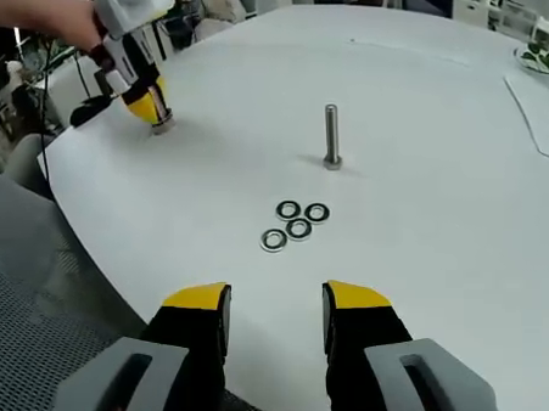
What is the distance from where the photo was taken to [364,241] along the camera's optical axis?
17.9cm

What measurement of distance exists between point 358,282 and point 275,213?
0.086m

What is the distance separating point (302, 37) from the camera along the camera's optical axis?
51.9 centimetres

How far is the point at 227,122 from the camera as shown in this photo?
311 millimetres

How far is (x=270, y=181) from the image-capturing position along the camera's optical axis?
0.761 ft

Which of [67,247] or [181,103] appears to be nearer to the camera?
[67,247]

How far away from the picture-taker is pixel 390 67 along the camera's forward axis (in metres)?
0.354

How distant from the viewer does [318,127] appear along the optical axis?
27.4 centimetres

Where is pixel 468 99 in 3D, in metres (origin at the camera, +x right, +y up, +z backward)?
(0.283, 0.141, -0.270)

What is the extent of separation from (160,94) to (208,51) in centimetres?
35.8

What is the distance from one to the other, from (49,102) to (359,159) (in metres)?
2.469

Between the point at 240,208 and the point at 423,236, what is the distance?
15.0 cm

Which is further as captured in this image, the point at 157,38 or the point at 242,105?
the point at 157,38

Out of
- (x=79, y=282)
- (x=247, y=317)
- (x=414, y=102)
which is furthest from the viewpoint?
(x=414, y=102)

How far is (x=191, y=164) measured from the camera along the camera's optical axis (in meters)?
0.266

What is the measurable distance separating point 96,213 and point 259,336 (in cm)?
22.2

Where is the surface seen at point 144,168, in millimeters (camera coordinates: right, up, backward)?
(-156, 41, -278)

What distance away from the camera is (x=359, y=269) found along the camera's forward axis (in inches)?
6.56

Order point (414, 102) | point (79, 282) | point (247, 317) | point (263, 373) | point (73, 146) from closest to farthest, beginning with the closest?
1. point (263, 373)
2. point (247, 317)
3. point (79, 282)
4. point (414, 102)
5. point (73, 146)

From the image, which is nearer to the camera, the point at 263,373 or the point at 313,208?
the point at 263,373

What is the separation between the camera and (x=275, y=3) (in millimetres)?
2492

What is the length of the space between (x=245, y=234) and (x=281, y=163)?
3.23 inches

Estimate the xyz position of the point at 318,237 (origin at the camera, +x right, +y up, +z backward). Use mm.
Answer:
(32, -24, -188)
